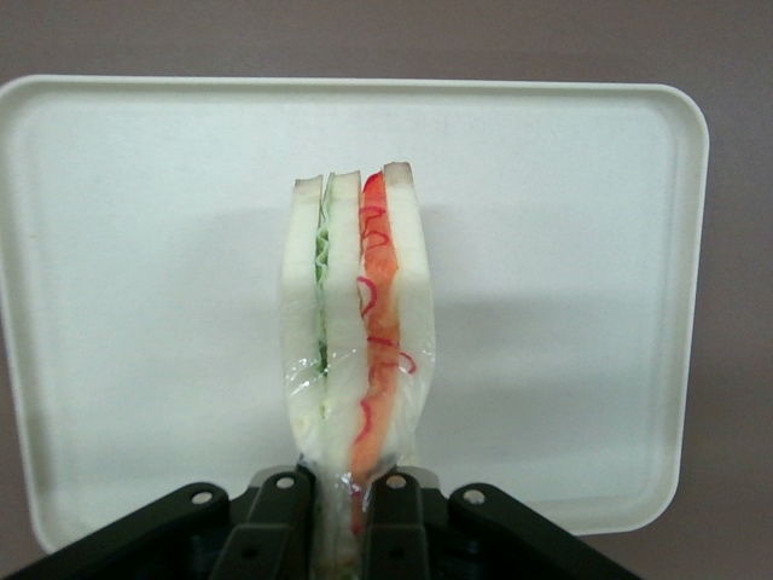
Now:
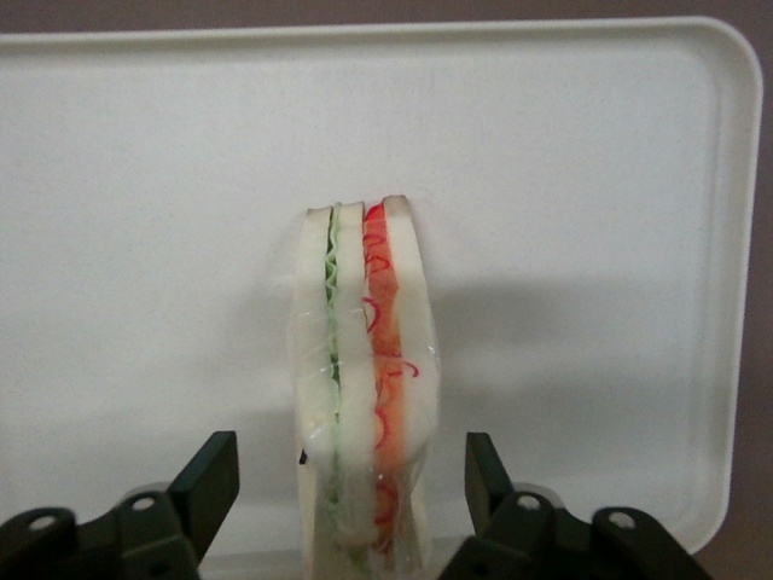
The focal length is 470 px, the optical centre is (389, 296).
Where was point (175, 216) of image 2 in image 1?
[228, 228]
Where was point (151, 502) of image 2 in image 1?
on the gripper
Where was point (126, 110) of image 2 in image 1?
[192, 139]
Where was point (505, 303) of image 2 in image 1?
[499, 309]
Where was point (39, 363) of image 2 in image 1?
[104, 349]
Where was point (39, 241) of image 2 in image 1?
[111, 245]
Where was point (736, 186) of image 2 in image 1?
[688, 219]
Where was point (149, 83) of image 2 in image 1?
[212, 118]
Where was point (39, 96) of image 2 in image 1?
[121, 125]
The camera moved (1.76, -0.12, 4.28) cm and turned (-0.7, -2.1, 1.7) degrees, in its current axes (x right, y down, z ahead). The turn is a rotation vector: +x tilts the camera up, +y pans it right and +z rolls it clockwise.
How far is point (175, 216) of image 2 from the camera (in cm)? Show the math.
Match in image 1: (228, 228)
Lens distortion: small
Without the rotation = (228, 228) rotated by (0.7, 2.1, -1.7) degrees = (245, 227)
Parallax in x = 245 − 175 = 70 px
Pixels from centre = 245 − 389 = -144 px
Depth = (focal length × move right − pixels from centre × move ahead) ÷ parallax = (470 × 1.76 − (-144) × 4.28) ÷ 70 = (827.2 − (-616.32)) ÷ 70 = 1443.52 ÷ 70 = 20.6 cm
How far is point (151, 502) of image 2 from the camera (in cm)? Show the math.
Match in image 1: it moves with the camera, so can't triangulate
Estimated depth ≈ 11.0 cm
